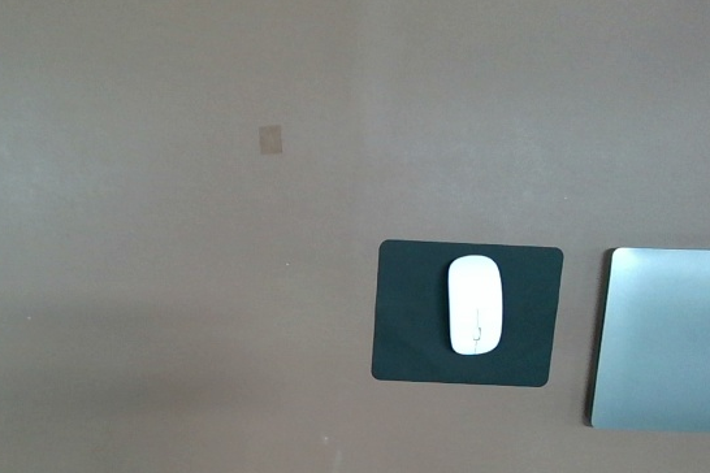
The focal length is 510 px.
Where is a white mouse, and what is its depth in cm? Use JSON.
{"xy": [473, 281], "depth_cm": 55.3}
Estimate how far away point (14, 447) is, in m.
0.61
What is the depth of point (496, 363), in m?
0.59
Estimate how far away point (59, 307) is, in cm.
58.3
